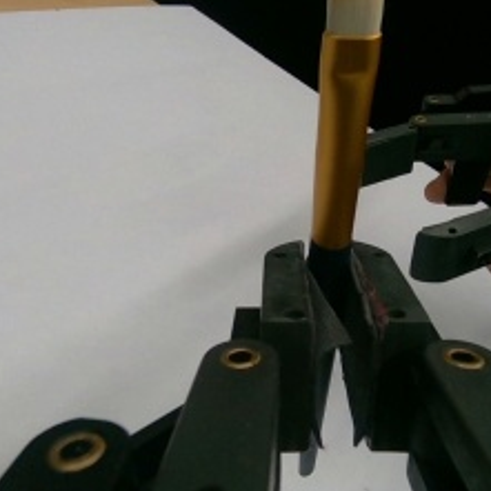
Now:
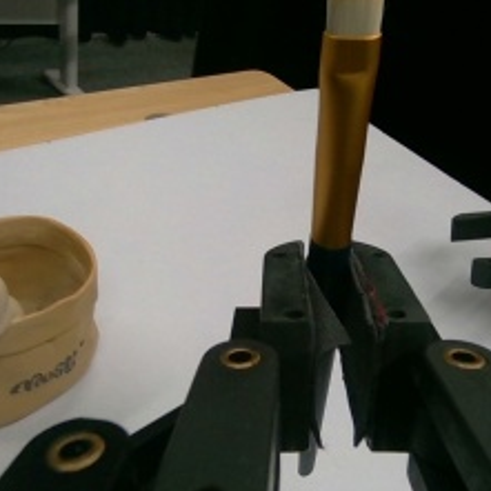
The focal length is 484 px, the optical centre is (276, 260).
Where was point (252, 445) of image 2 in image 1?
on the gripper
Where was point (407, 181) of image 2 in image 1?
[291, 107]
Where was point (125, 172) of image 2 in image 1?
out of view
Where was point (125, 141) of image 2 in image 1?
out of view
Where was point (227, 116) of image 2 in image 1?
[72, 23]
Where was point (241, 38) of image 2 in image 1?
out of view
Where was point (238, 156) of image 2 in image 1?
[83, 67]
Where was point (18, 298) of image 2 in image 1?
out of view
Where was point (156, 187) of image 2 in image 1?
out of view
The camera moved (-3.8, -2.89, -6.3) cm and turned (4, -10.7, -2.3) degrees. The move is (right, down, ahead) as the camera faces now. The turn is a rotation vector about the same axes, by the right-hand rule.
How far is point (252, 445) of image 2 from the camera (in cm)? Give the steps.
Same point in image 1: it moves with the camera, so can't triangulate
Depth by eye ≈ 5.6 cm
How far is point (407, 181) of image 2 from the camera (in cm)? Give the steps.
Same point in image 1: (291, 107)
Lens distortion: small
Without the rotation = (291, 107) rotated by (-4, 10.7, 2.3) degrees = (387, 143)
Parallax in y = 143 - 181 = -38 px
Pixels from centre = 143 - 260 = -117 px
Depth = (focal length × move down - pixels from centre × move ahead) / parallax = (484 × (-2.89) - (-117) × (-6.3)) / (-38) = (-1398.76 - 737.1) / (-38) = -2135.86 / (-38) = 56.2 cm
